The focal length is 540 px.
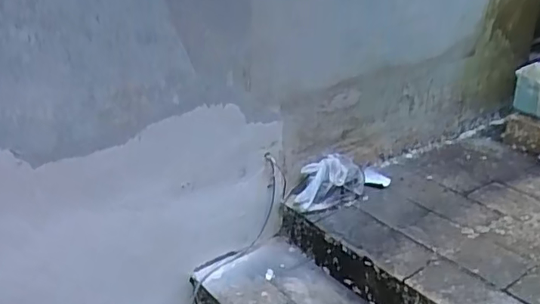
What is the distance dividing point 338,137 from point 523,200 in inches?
25.27

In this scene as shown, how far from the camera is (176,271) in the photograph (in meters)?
1.540

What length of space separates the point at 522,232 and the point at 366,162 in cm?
58.9

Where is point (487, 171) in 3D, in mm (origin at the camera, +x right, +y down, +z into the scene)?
(808, 73, 2059)

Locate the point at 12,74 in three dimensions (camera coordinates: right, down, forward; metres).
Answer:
(-0.481, -0.145, 0.995)

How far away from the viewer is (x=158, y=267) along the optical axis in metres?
1.497

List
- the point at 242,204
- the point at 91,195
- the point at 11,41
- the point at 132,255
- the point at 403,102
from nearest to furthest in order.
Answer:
1. the point at 11,41
2. the point at 91,195
3. the point at 132,255
4. the point at 242,204
5. the point at 403,102

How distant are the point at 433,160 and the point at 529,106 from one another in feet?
1.789

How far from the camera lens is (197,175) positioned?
1457 mm

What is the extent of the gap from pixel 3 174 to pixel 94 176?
0.209m

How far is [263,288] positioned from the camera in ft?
4.975

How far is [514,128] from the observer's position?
93.04 inches

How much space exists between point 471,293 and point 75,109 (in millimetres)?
1004

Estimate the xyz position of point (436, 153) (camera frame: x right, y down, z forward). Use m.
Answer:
(0.674, 0.006, 2.232)

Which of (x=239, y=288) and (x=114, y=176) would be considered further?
(x=239, y=288)

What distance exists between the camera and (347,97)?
1891mm

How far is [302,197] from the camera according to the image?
1690 millimetres

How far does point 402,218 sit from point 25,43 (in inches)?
46.09

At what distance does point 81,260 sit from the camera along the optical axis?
4.319ft

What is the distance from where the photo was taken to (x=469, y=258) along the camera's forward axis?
1457 mm

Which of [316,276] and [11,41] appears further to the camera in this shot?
[316,276]

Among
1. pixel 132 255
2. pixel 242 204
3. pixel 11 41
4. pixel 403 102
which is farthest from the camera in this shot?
pixel 403 102

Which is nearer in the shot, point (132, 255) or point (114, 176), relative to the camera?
point (114, 176)
